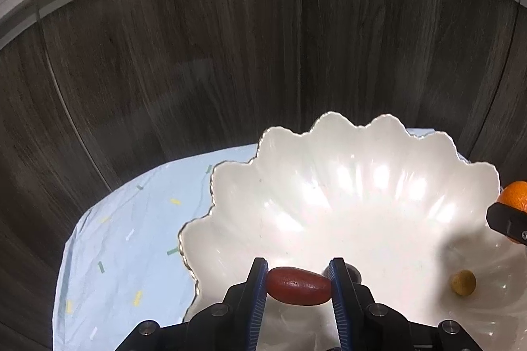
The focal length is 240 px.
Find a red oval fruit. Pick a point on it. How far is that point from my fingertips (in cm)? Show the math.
Where the fingertips would meet: pixel (297, 265), depth ≈ 13.1 cm
Red oval fruit: pixel (295, 286), depth ≈ 10.3 cm
Forward = object depth - fingertip depth = 10.3 - 13.1 = -2.8 cm
Right of the fingertips ≈ -0.1 cm
Down from the fingertips ≈ 0.2 cm
Straight-line distance = sqrt(forward^2 + right^2 + down^2) = sqrt((-2.8)^2 + (-0.1)^2 + 0.2^2) = 2.8 cm
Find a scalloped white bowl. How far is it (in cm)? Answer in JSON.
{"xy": [388, 200], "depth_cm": 23.5}
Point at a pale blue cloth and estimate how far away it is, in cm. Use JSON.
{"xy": [123, 273], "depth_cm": 18.3}
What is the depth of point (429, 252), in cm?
20.0
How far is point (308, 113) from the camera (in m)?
0.549
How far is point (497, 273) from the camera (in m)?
0.156
